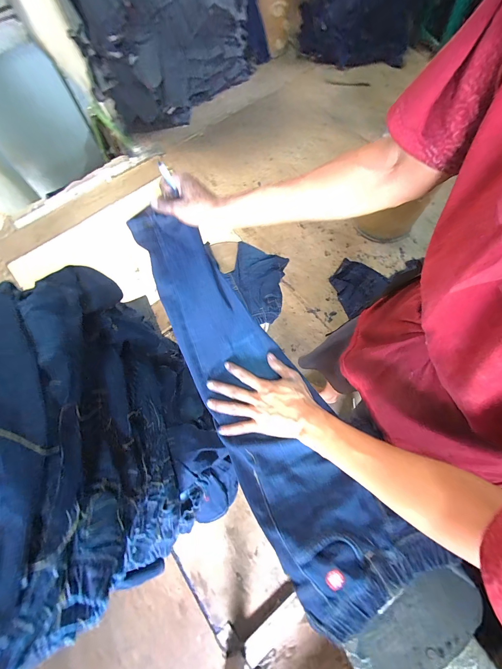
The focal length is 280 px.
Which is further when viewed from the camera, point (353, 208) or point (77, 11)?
point (77, 11)

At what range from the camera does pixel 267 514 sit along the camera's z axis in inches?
16.34

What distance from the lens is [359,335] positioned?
1.741 ft

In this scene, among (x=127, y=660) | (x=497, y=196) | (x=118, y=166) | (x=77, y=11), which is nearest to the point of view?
(x=497, y=196)

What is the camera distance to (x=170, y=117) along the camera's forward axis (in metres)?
2.262

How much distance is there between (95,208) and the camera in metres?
1.931

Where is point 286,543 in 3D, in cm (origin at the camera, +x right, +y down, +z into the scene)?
(4.9, 29.3, 39.0)

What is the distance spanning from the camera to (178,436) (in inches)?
30.72

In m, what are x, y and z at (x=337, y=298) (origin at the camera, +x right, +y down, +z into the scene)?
(0.495, -0.208, 1.595)

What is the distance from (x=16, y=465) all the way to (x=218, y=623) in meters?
1.269

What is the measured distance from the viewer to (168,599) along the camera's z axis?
1097 mm

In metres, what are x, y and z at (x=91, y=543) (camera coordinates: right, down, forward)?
(-0.194, 0.254, 0.337)

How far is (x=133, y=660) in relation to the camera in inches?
39.97

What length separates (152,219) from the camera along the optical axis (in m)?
0.476

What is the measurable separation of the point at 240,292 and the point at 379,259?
3.718 ft

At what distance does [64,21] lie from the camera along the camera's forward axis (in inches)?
59.32

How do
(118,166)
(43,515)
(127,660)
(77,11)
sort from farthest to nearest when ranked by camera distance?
(118,166) → (77,11) → (127,660) → (43,515)

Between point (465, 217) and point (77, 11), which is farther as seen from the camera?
point (77, 11)

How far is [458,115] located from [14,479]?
20.78 inches

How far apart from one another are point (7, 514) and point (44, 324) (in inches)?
12.07

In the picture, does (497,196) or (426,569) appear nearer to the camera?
(497,196)

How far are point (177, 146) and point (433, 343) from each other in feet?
8.401

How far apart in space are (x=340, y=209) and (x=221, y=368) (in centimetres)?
32.8
